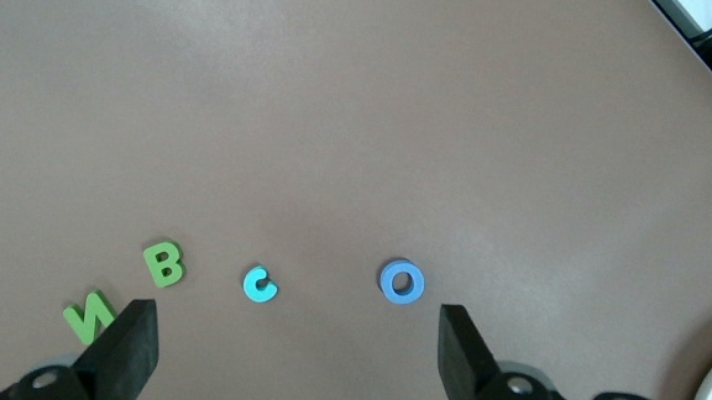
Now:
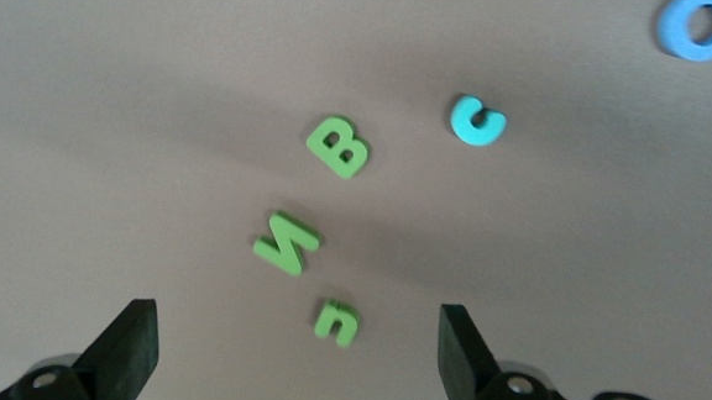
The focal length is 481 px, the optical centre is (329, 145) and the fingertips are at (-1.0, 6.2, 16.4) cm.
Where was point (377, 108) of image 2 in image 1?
[202, 248]
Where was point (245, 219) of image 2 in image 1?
[70, 285]
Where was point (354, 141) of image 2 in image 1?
[176, 264]
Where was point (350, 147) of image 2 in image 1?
[172, 267]
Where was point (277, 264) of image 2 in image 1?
[75, 331]
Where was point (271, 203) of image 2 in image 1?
[96, 282]
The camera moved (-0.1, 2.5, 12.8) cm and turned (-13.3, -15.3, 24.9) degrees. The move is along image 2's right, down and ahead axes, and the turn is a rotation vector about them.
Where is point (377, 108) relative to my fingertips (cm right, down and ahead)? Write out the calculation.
In image 1: (202, 248)
Lens distortion: small
Corrected for the turn = (202, 248) rotated by (13.3, 15.3, -24.9) degrees = (360, 151)
Shift in y = 151 - 108 = 43 px
Pixels from centre = 151 - 145 = 6 px
Depth = (focal length · move down - pixels from centre · move ahead) / shift = (481 · 2.5 - 6 · 12.8) / 43 = (1202.5 - 76.8) / 43 = 1125.7 / 43 = 26.2 cm
Right of the camera = (x - centre x) · depth / focal length = (377 - 329) · 26.2 / 481 = 2.6 cm
Down from the camera = (y - centre y) · depth / focal length = (108 - 145) · 26.2 / 481 = -2.0 cm
Offset = (right, down, depth) - fingertips = (2.6, -2.0, 26.2) - (-1.0, 6.2, 16.4) = (3.6, -8.2, 9.8) cm
Between the fingers? no
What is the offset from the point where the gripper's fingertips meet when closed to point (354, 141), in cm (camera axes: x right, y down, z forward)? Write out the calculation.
In image 1: (176, 264)
Lens distortion: small
Corrected for the turn = (176, 264) rotated by (13.3, 15.3, -24.9) degrees = (345, 173)
Shift in y = 173 - 141 = 32 px
Pixels from centre = 173 - 145 = 28 px
Depth = (focal length · move down - pixels from centre · move ahead) / shift = (481 · 2.5 - 28 · 12.8) / 32 = (1202.5 - 358.4) / 32 = 844.1 / 32 = 26.4 cm
Right of the camera = (x - centre x) · depth / focal length = (354 - 329) · 26.4 / 481 = 1.4 cm
Down from the camera = (y - centre y) · depth / focal length = (141 - 145) · 26.4 / 481 = -0.2 cm
Offset = (right, down, depth) - fingertips = (1.4, -0.2, 26.4) - (-1.0, 6.2, 16.4) = (2.4, -6.4, 10.0) cm
Between the fingers? no
